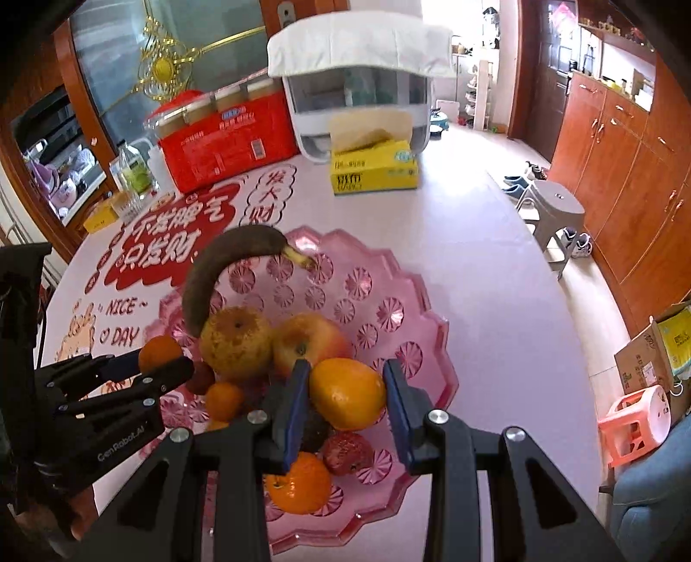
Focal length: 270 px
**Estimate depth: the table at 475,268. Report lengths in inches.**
11.4 inches

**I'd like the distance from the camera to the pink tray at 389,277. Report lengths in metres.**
0.222 metres

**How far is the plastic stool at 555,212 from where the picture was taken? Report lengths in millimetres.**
821 millimetres

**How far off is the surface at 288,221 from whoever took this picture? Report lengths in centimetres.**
37.8 centimetres

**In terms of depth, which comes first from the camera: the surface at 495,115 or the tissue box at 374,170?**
the tissue box at 374,170

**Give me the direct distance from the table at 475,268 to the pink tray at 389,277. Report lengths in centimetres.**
13.9 centimetres

